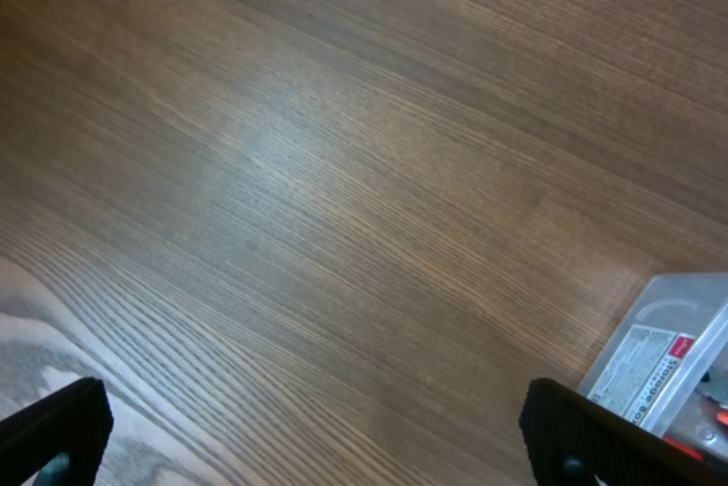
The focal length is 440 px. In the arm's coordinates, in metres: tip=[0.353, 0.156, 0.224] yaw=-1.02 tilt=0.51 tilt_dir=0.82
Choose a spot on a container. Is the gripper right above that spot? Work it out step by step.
Container: at (684, 331)
Where the gripper would land: (363, 300)
Gap right in the picture ≈ 0.173 m
Gap up in the picture ≈ -0.005 m
Picture right, in the arm's axes = (cos(yaw), sin(yaw)) = (cos(-1.02), sin(-1.02)) = (0.523, -0.852)
Picture up, in the arm's axes = (-sin(yaw), cos(yaw)) = (0.852, 0.523)
Move = gap right × picture right + gap up × picture up = 0.173 × (0.523, -0.852) + (-0.005) × (0.852, 0.523) = (0.086, -0.150) m
Goal = tip + move = (0.353, 0.156) + (0.086, -0.150) = (0.439, 0.006) m
Length of the move = √(0.086² + (-0.150)²) = 0.173 m
Lined up (within 0.02 m)? 0.173 ≥ 0.02, so no
